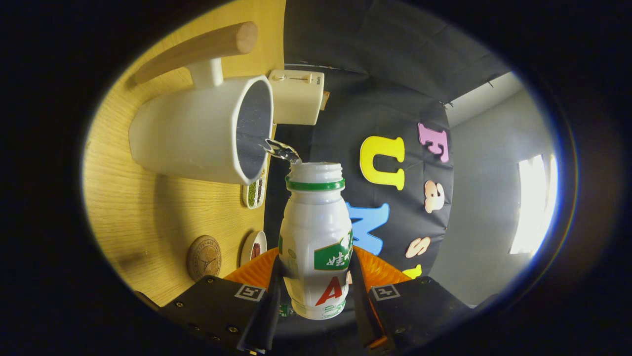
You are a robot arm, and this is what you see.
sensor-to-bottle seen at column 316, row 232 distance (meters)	0.097
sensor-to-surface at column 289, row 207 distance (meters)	0.106
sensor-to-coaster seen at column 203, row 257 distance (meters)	0.150
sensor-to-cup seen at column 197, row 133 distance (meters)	0.051
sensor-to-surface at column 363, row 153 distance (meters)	0.849
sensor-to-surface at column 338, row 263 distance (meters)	0.100
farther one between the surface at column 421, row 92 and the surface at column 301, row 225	surface at column 421, row 92
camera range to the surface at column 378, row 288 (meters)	0.067
